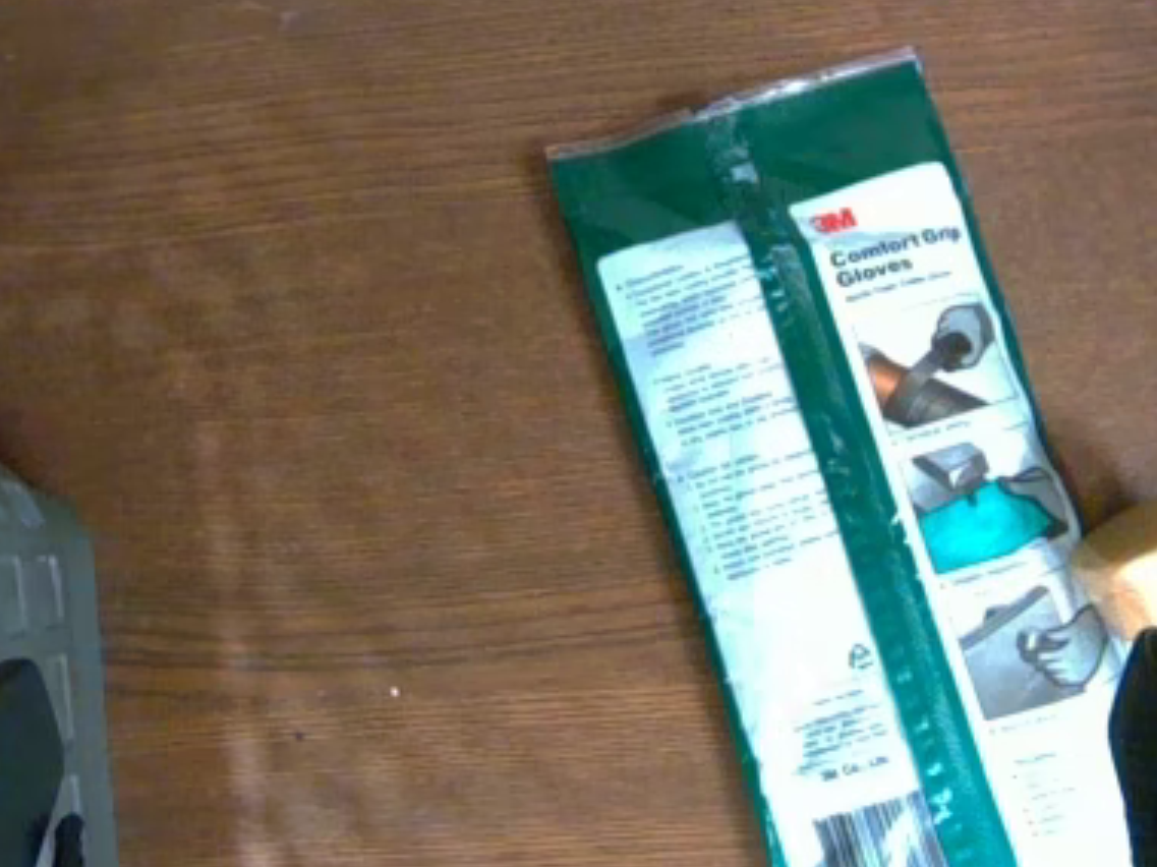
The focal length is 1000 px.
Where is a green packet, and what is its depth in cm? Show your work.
Location: (807, 331)
Opposite edges: (687, 576), (1048, 461)
Apparent size = √((1048 - 687)² + (576 - 461)²) = 379 px
True size ≈ 12.6 cm
Distance = focal length × true size / apparent size = 1000 × 12.6 / 379 = 33.2 cm
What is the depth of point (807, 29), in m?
0.370
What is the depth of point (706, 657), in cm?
34.0
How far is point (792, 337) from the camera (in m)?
0.336
